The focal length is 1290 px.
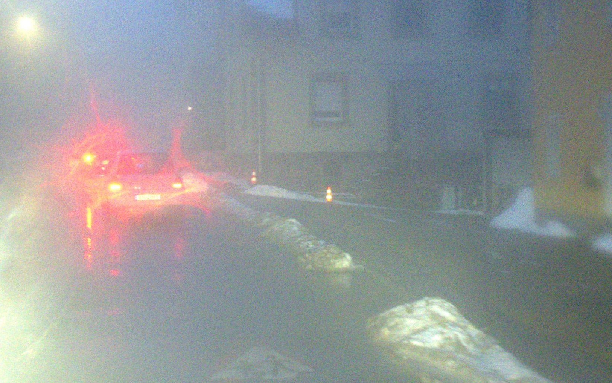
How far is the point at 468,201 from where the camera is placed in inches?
1563

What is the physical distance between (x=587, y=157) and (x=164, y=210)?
8671 mm

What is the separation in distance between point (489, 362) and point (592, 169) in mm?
16252

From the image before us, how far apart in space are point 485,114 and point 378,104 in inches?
135

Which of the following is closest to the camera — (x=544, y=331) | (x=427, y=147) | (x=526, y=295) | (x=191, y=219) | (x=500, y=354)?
(x=500, y=354)

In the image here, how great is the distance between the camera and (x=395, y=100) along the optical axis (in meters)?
40.1

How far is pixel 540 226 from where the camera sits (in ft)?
97.7

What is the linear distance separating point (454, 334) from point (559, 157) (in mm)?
18513

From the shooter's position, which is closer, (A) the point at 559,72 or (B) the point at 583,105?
(B) the point at 583,105

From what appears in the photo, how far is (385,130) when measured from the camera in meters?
40.0

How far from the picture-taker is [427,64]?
4007cm

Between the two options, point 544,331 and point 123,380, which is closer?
point 123,380

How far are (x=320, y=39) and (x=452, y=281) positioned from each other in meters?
24.2

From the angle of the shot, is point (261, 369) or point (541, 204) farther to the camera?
point (541, 204)

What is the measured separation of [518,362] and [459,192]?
30.0 metres

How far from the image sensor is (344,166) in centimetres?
3978

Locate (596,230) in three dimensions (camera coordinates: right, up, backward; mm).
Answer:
(5786, -764, -25764)

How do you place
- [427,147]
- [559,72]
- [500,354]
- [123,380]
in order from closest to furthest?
[123,380] → [500,354] → [559,72] → [427,147]

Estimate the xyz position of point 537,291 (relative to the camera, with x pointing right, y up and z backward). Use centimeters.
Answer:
(270, -116, -1506)

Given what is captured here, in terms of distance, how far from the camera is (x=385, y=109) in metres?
40.0

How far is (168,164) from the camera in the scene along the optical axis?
25664 millimetres

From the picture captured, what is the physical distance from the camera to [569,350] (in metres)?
10.8

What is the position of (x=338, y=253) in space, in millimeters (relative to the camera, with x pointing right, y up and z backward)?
(434, -812, -17093)
